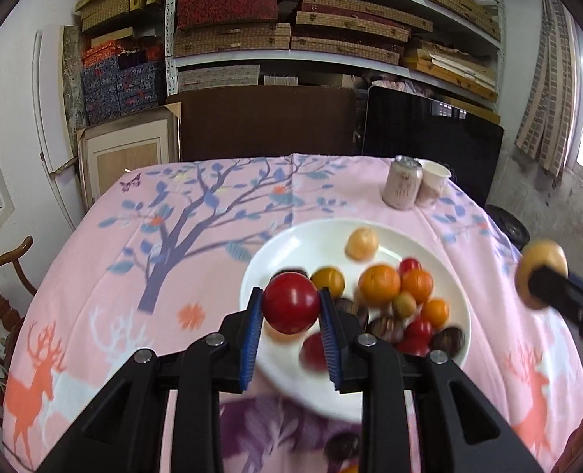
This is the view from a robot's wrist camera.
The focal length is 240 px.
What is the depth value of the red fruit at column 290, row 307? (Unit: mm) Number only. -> 107
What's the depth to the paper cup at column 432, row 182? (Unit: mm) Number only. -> 394
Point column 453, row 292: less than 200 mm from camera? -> No.
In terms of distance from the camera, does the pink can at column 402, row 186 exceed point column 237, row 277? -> Yes.
